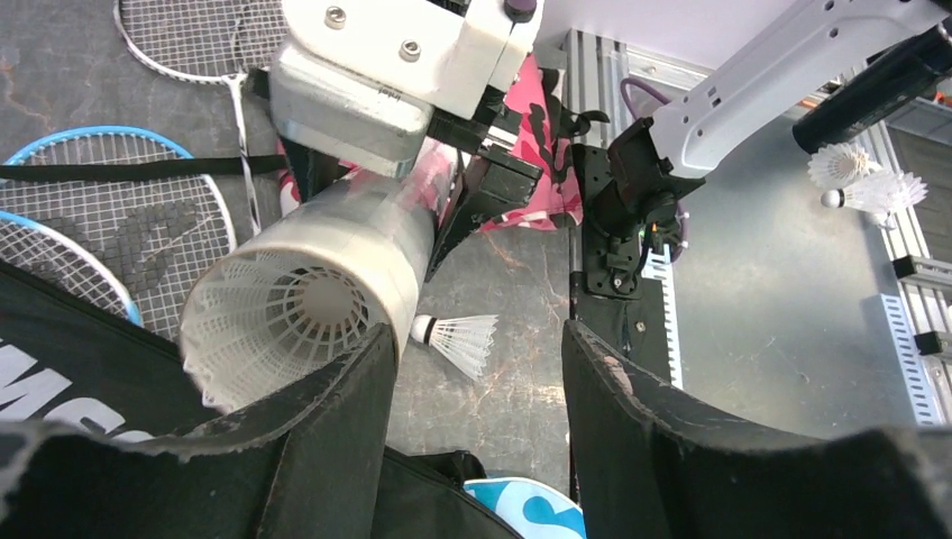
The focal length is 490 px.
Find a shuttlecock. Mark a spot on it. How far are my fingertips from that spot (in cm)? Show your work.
Where the fingertips would meet: at (477, 331), depth ≈ 14.9 cm
Shuttlecock: at (841, 162), depth ≈ 70.0 cm
Ahead = object depth - fingertip depth = 70.0 - 14.9 = 55.1 cm
Right of the fingertips ≈ 52.3 cm
Down from the fingertips ≈ -17.7 cm
Straight-line distance = sqrt(ahead^2 + right^2 + down^2) = sqrt(55.1^2 + 52.3^2 + (-17.7)^2) = 78.0 cm
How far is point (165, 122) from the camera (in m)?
0.480
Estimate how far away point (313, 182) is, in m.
0.234
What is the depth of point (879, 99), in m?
0.635
